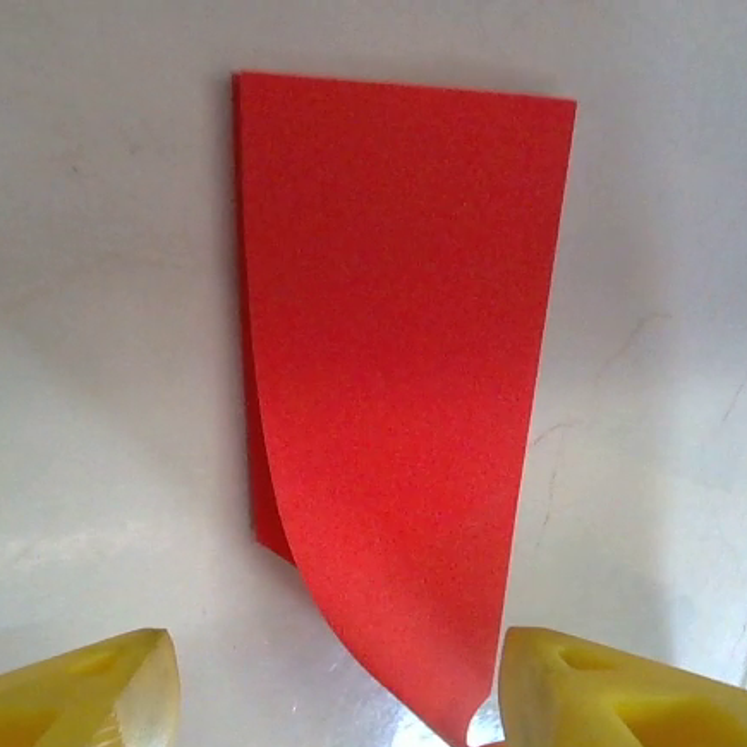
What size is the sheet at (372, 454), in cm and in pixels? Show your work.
Actual size: about 14.9 cm
Edge pixels: (355, 656), (404, 87)
Size in the image = sqrt((404 - 355)^2 + (656 - 87)^2) = 571 px
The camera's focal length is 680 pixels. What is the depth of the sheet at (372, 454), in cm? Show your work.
Depth = focal length * actual size / size in the image = 680 * 14.9 / 571 = 17.7 cm
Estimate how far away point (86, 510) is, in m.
0.133
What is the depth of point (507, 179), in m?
0.175
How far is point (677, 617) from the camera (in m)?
0.343
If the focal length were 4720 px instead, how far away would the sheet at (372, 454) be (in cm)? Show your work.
Depth = focal length * actual size / size in the image = 4720 * 14.9 / 571 = 123.2 cm
